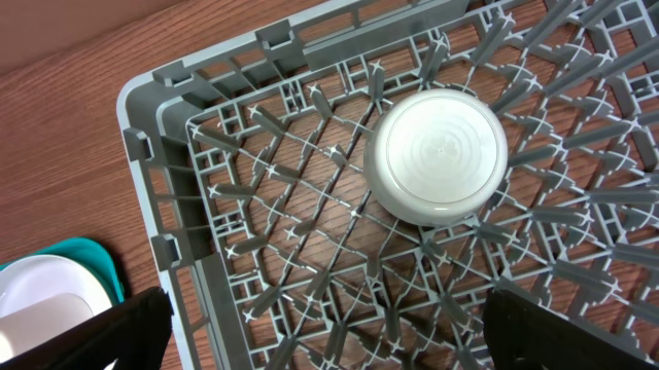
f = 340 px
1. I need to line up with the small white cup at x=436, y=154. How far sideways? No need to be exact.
right 8 centimeters
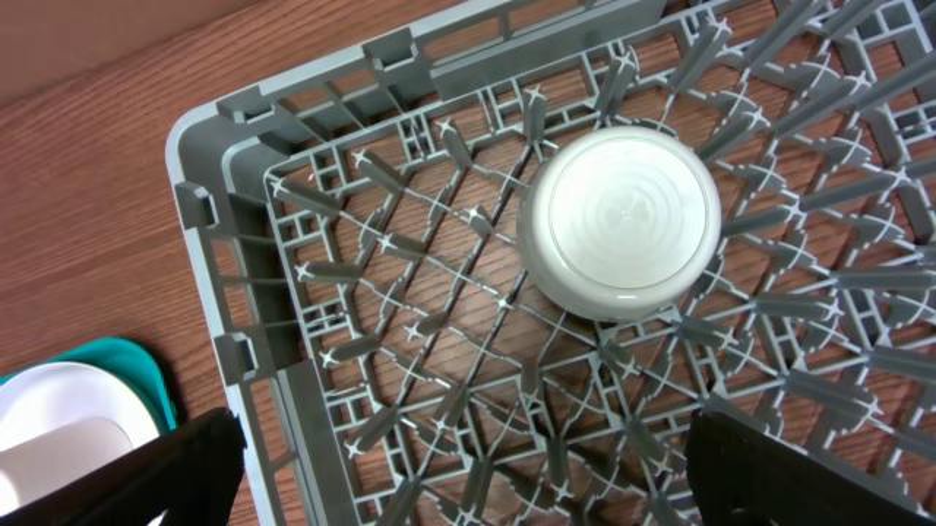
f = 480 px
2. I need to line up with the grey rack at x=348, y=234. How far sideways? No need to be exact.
left 9 centimeters
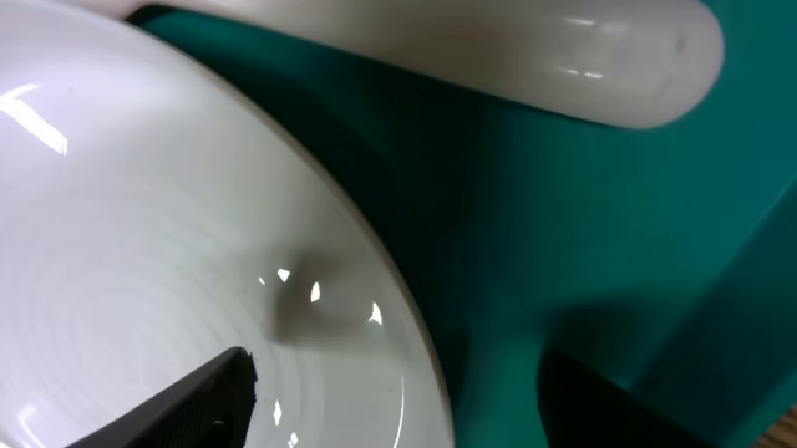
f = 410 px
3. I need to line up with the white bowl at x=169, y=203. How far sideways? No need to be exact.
left 6 centimeters
